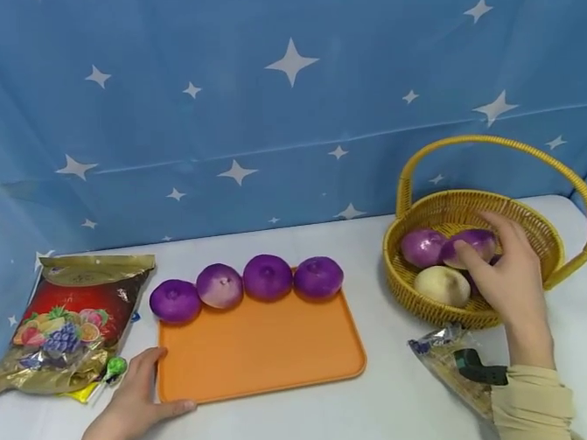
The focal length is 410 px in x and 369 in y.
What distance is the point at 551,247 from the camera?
0.654 metres

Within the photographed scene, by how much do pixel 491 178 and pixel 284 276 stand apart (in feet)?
1.404

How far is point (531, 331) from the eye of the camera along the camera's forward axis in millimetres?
454

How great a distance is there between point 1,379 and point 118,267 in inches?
9.78

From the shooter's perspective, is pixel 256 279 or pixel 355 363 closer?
pixel 355 363

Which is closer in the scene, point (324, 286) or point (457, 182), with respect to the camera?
point (324, 286)

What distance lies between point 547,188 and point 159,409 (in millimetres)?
812

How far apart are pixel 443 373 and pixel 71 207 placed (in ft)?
2.085

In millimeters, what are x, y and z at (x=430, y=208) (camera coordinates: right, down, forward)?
(230, -21, 724)

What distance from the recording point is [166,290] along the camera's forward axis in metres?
0.625

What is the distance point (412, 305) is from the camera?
0.629 metres

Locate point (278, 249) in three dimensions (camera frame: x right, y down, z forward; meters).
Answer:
(-0.027, 0.057, 0.717)

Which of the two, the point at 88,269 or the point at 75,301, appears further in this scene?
the point at 88,269

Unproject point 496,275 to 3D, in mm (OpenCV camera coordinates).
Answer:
(234, 73, 499)

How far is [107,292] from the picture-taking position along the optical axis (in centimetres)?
63.7

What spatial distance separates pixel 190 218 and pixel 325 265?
265 mm

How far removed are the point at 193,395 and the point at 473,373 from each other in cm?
36.7

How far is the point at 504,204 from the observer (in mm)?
715

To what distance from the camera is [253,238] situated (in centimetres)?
76.3

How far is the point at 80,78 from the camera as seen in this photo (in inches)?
18.95

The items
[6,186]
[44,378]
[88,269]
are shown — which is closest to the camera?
[44,378]

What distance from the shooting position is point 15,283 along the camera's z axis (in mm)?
671

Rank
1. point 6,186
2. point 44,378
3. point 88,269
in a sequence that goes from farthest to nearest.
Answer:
1. point 88,269
2. point 6,186
3. point 44,378
